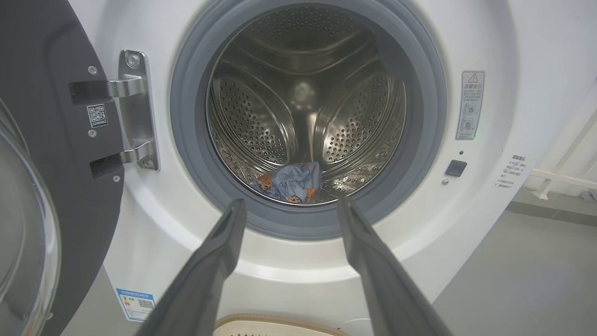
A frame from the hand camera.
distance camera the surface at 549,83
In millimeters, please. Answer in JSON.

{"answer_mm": 236}

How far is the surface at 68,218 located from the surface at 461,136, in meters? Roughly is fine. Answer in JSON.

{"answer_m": 0.43}

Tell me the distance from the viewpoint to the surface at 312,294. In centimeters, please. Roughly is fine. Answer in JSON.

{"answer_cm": 39}

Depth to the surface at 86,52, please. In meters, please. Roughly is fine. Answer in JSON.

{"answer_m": 0.19}

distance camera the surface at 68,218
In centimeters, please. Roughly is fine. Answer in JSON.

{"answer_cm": 20}

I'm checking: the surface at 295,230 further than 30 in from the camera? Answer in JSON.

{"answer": false}

